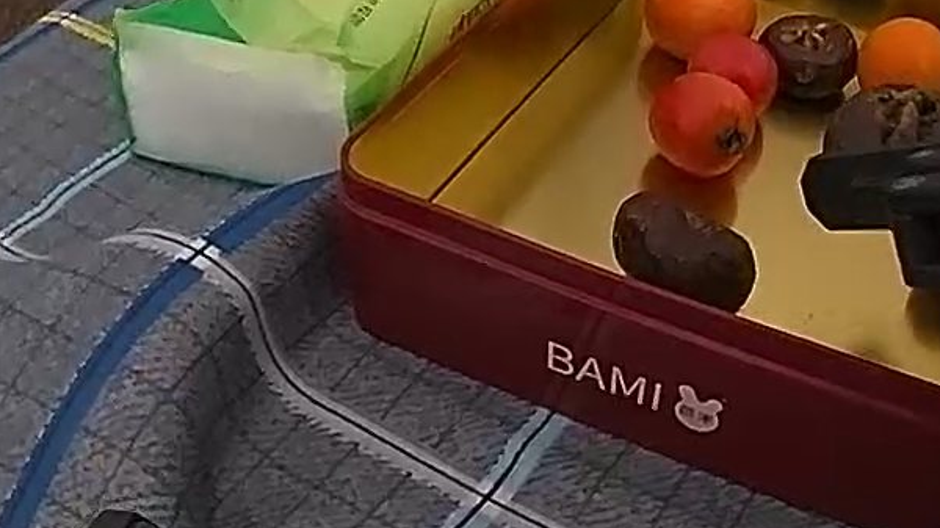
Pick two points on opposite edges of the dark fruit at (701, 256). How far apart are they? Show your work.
Real span ~ 3.9 cm
Edge pixels: (613, 223), (755, 276)
Apparent span = sqrt((755 - 613)**2 + (276 - 223)**2) = 152 px
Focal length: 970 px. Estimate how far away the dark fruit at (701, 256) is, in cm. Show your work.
Depth = focal length * real span / apparent span = 970 * 3.9 / 152 = 24.9 cm
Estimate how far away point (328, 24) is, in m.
0.27
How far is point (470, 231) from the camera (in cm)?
21.1
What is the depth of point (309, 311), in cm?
24.6
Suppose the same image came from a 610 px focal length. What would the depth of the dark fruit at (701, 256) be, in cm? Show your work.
Depth = focal length * real span / apparent span = 610 * 3.9 / 152 = 15.7 cm
